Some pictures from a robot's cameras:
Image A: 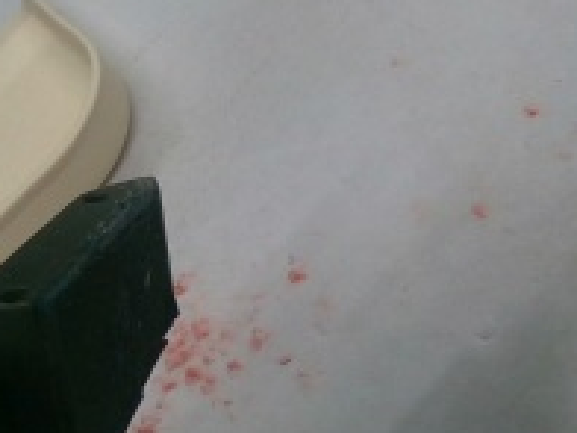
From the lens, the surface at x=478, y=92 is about 0.160 metres away.
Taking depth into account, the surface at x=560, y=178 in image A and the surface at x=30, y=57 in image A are 0.187 metres apart.
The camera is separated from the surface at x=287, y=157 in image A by 0.175 metres.
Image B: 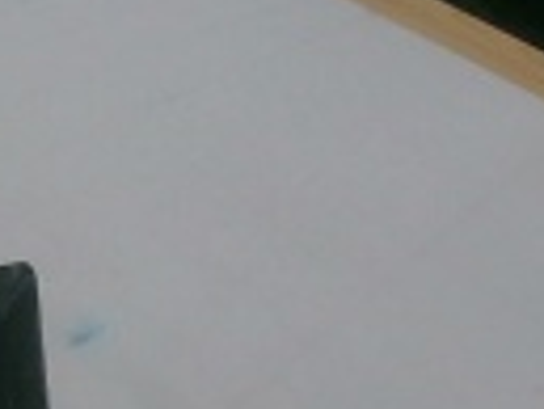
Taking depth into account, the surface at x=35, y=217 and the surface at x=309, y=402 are 0.107 metres apart.
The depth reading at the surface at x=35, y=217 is 0.292 metres.
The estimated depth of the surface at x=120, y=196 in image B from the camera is 0.310 metres.
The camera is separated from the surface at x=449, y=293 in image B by 0.304 metres.
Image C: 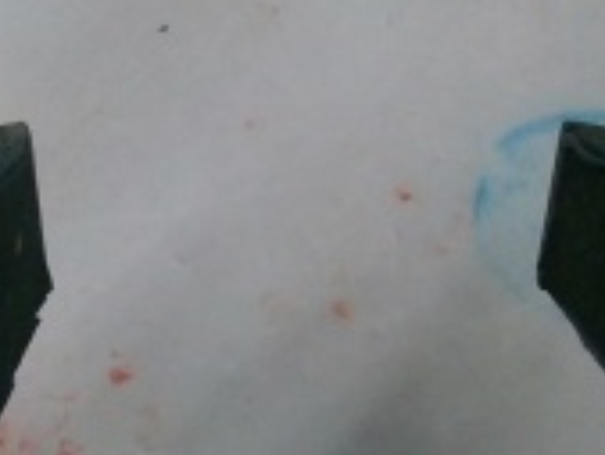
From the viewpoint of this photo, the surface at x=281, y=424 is 0.143 metres away.
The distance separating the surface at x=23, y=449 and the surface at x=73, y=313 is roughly 0.029 metres.
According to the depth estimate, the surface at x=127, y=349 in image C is 0.156 metres from the camera.
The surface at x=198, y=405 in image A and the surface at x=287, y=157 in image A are 0.068 metres apart.
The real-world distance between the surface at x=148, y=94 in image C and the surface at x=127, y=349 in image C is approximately 0.069 metres.
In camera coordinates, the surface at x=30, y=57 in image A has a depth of 0.240 metres.
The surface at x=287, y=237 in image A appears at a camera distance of 0.162 metres.
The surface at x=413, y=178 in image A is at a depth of 0.155 metres.
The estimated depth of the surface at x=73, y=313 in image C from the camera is 0.162 metres.
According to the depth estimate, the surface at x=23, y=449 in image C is 0.148 metres from the camera.
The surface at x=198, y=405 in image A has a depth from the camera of 0.150 metres.
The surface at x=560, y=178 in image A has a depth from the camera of 0.139 metres.
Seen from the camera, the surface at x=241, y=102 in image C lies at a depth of 0.186 metres.
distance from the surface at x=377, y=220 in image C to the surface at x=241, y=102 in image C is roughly 0.048 metres
